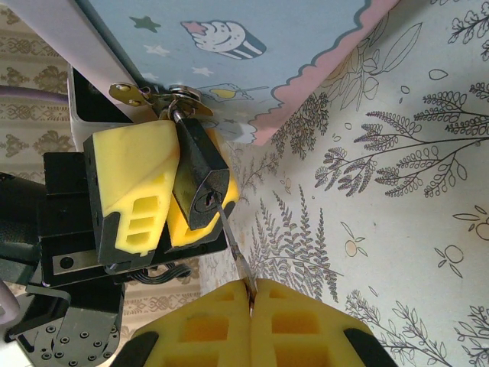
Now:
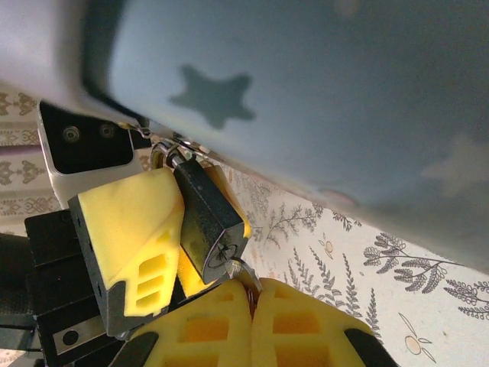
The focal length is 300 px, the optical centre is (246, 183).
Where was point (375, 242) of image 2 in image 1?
[324, 161]
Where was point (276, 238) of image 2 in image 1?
[247, 195]
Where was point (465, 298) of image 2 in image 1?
[390, 181]
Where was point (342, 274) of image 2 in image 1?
[298, 206]
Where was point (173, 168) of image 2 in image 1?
moved
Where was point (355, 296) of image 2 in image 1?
[308, 222]
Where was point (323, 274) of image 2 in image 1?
[283, 213]
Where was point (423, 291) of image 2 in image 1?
[359, 191]
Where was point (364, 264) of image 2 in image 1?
[315, 186]
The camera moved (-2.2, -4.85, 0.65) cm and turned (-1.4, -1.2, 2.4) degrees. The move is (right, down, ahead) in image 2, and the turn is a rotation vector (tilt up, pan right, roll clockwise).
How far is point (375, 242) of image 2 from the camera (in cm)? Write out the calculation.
Match in image 1: (324, 161)
Lens distortion: small
Corrected for the turn = (324, 161) rotated by (1.4, 1.2, -2.4) degrees = (330, 150)
Shift in y = 150 - 242 = -92 px
Pixels from centre = 150 - 183 = -33 px
Depth = (focal length * move down - pixels from centre * move ahead) / shift = (300 * (-4.85) - (-33) * 0.65) / (-92) = (-1455 - (-21.45)) / (-92) = -1433.55 / (-92) = 15.6 cm
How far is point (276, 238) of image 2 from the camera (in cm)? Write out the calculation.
Match in image 1: (247, 195)
Lens distortion: small
Corrected for the turn = (247, 195) rotated by (1.4, 1.2, -2.4) degrees = (254, 187)
Shift in y = 187 - 238 = -51 px
Pixels from centre = 187 - 183 = 4 px
Depth = (focal length * move down - pixels from centre * move ahead) / shift = (300 * (-4.85) - 4 * 0.65) / (-51) = (-1455 - 2.6) / (-51) = -1457.6 / (-51) = 28.6 cm
